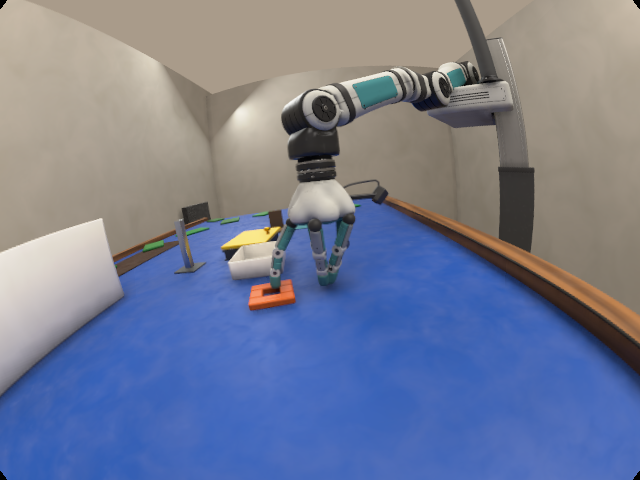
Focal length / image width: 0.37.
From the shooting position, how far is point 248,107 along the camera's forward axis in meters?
2.52

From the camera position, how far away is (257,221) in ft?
4.10

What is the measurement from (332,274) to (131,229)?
1.71 meters

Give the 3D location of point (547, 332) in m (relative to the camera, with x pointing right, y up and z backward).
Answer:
(0.255, -0.104, -0.164)

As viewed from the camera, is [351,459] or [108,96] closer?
[351,459]

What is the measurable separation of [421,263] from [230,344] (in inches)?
13.95

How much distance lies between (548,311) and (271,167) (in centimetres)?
283.5

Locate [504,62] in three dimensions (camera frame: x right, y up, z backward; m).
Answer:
(0.565, 0.543, -0.422)

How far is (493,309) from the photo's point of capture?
238mm

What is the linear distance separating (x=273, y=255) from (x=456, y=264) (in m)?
0.33

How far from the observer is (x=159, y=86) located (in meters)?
1.55

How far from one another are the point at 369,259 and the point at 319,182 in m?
0.23

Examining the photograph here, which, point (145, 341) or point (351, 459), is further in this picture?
point (145, 341)

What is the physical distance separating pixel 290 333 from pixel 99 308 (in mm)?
430

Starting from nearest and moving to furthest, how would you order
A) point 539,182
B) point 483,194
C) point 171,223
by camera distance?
1. point 539,182
2. point 171,223
3. point 483,194

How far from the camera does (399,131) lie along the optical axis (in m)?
2.54

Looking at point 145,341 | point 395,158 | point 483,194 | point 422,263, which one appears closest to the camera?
point 145,341

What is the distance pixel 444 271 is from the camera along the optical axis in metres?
0.37

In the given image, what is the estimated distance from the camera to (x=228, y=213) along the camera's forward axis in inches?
113.40

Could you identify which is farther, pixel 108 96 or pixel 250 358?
pixel 108 96

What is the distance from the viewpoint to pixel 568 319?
16.3 centimetres

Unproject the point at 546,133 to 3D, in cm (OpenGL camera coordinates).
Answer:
(163.3, 76.8, -102.8)

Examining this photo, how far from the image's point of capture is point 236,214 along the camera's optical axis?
9.449 ft
